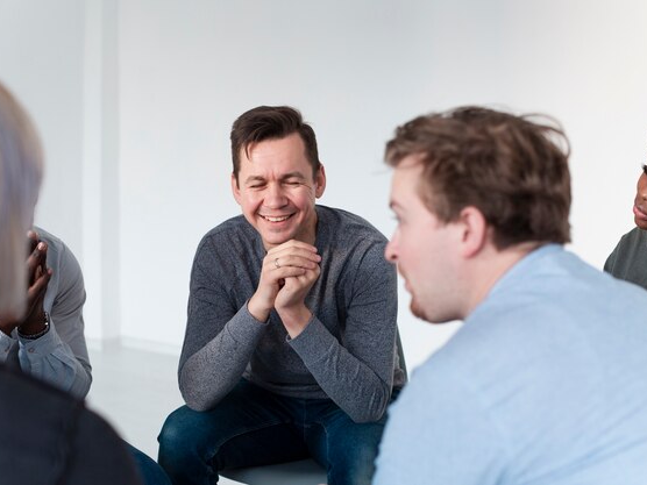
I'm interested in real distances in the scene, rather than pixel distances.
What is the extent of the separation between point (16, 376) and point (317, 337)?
1203 mm

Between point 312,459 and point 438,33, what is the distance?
2.50m

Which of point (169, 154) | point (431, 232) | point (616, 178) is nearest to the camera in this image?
point (431, 232)

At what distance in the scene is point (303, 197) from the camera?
2336 mm

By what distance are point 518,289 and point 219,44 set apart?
12.9ft

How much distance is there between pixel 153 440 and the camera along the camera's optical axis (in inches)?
153

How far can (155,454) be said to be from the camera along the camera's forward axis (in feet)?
12.2

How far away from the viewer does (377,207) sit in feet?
14.7

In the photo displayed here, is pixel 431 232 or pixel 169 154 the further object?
pixel 169 154

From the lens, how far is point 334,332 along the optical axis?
236 centimetres

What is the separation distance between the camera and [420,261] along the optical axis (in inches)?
54.5

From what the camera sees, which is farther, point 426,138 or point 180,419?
point 180,419

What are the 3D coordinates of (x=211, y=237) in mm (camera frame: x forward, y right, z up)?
(2438, -280, 12)

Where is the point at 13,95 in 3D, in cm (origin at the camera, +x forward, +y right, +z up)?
(107, -34, 16)

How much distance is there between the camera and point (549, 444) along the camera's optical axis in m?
1.16

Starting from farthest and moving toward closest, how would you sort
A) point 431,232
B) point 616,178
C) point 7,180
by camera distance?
point 616,178 → point 431,232 → point 7,180

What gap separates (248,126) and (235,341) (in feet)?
1.72

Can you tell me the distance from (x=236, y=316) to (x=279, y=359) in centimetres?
23

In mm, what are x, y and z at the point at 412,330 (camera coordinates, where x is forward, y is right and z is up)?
(4498, 410, -407)

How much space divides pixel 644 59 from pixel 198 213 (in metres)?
2.39

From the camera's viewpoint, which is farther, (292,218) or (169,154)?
(169,154)

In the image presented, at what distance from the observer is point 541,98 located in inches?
158

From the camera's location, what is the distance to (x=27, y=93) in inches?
204
